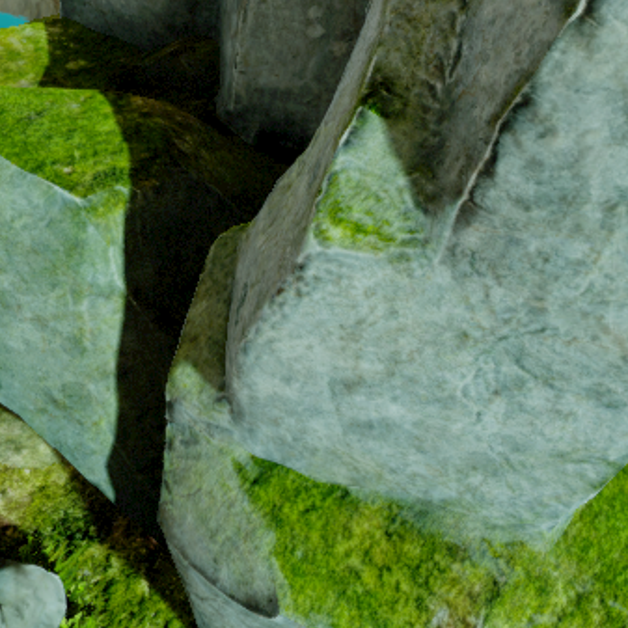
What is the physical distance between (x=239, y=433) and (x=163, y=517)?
84cm

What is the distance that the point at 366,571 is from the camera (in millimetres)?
3315

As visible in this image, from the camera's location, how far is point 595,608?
3.19m

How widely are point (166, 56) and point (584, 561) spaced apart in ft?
22.3

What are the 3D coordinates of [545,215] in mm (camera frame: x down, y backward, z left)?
(-387, -2239, -885)

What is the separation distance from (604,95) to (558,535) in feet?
7.61

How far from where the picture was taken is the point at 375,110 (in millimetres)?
2548

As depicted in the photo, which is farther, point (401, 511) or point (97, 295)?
point (97, 295)

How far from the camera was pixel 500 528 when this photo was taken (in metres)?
3.22

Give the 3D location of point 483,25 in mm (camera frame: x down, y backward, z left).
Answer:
(-1126, -2188, -660)

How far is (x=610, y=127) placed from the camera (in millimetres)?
1940

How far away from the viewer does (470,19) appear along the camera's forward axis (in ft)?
7.51

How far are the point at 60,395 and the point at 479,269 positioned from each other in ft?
11.9

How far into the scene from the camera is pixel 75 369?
4.70 metres

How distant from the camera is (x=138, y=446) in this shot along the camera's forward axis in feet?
15.7

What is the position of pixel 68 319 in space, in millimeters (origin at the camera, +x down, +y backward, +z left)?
(15, -4580, 1861)

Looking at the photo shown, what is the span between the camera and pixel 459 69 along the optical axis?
2352mm

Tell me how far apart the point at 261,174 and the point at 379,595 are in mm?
4102

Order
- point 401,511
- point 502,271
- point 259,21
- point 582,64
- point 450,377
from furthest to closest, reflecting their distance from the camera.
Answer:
1. point 259,21
2. point 401,511
3. point 450,377
4. point 502,271
5. point 582,64

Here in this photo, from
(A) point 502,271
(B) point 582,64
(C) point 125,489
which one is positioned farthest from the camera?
(C) point 125,489

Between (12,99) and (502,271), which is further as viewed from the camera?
(12,99)

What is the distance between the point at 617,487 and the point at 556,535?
1.57ft

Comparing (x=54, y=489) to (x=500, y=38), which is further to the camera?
(x=54, y=489)
